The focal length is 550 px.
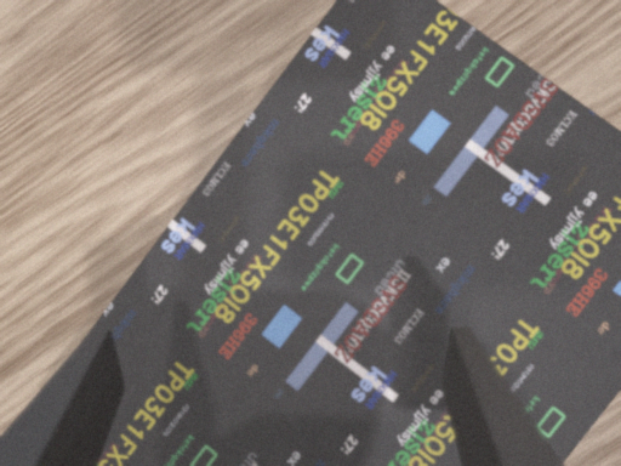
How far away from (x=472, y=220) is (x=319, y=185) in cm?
4.4

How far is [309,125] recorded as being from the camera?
157 mm

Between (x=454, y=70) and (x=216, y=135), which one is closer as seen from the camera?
(x=454, y=70)

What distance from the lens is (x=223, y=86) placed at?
7.79 inches

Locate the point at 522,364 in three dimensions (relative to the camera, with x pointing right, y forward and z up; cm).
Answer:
(5.8, 15.2, -3.6)

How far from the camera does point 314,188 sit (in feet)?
0.51

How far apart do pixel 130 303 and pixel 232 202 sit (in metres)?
0.04

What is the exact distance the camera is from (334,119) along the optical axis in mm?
157

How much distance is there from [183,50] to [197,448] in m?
0.13

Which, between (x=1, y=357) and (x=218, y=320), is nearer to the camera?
(x=218, y=320)

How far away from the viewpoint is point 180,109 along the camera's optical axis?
0.653 ft

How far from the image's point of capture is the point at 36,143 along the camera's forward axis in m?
0.20

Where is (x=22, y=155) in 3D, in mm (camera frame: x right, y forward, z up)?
(-106, 203, 28)

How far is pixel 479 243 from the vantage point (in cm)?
15.3

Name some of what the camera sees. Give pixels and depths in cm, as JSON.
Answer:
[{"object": "box", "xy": [377, 259], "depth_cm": 15.5}]

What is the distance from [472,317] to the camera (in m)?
0.15

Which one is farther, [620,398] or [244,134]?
[620,398]
